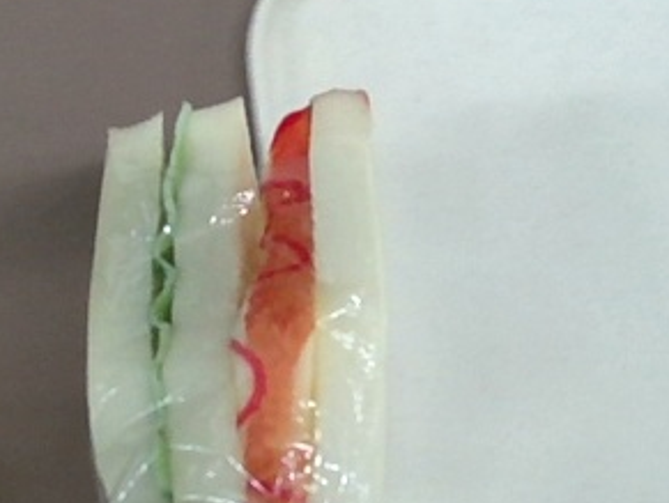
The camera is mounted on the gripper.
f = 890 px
- Estimate depth: the sandwich at (240, 398).
A: 7.6 cm
B: 12.7 cm
C: 21.1 cm
- B: 12.7 cm
- I want the one farther from the camera, pixel (306, 428) or pixel (520, 178).
A: pixel (520, 178)
B: pixel (306, 428)
- A: pixel (520, 178)
- What is the distance between pixel (79, 155) and the sandwich at (240, 398), measured point to point?
A: 17.5 cm
B: 28.6 cm
- A: 17.5 cm
- Estimate the distance that separates pixel (520, 178) and pixel (424, 194).
A: 1.5 cm
B: 6.2 cm
C: 3.0 cm
D: 0.7 cm
- C: 3.0 cm
- Can you see whether pixel (311, 217) or pixel (421, 421) is farther from the camera?
A: pixel (311, 217)
B: pixel (421, 421)
- B: pixel (421, 421)
